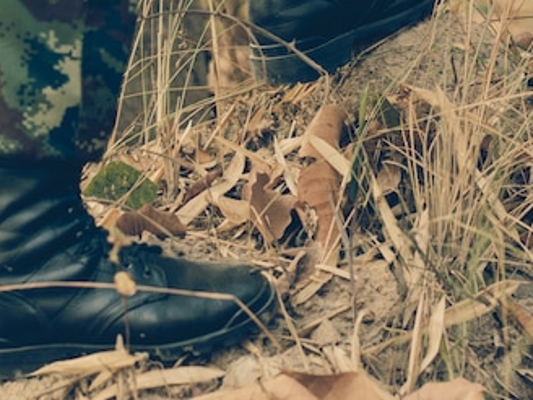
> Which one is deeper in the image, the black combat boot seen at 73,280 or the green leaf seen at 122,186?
The green leaf
